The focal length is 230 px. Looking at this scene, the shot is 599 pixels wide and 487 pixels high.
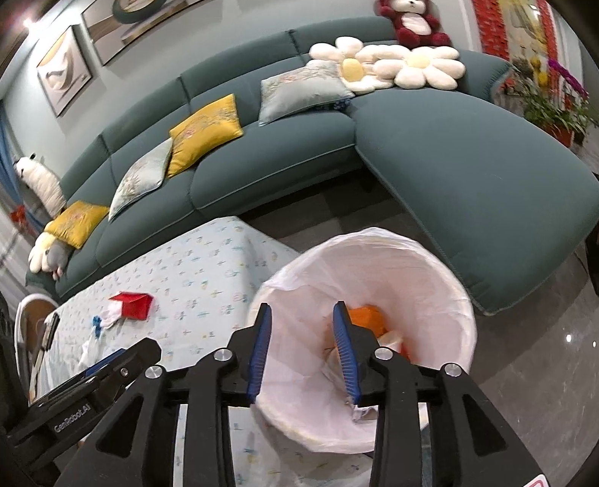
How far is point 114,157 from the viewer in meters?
1.179

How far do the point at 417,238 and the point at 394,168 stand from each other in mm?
371

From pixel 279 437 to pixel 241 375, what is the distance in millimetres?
234

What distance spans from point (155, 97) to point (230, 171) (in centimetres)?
96.0

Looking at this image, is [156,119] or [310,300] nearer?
[310,300]

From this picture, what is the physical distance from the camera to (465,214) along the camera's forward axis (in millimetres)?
371

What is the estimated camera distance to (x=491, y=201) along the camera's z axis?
1.140 ft

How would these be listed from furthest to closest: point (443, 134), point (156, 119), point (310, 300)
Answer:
point (156, 119) > point (443, 134) > point (310, 300)

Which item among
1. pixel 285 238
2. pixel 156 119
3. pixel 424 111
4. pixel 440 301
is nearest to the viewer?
pixel 440 301

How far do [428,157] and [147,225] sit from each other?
1058 millimetres

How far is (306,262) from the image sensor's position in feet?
0.981

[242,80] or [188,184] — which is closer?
[188,184]

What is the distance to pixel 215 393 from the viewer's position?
59mm

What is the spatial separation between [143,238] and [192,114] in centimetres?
79.3

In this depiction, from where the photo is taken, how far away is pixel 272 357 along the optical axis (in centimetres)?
26.8

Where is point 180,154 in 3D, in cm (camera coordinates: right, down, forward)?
(-57.0, -43.1, 96.9)

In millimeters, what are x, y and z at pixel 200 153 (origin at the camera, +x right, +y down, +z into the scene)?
(-452, -418, 958)

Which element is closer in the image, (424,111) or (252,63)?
(424,111)

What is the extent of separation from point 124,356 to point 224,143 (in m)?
1.023

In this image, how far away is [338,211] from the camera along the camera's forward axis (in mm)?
1059

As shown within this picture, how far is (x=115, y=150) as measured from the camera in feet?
3.849

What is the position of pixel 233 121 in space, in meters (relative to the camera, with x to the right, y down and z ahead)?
(-0.311, -0.573, 0.967)

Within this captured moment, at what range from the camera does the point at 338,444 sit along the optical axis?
0.143 metres
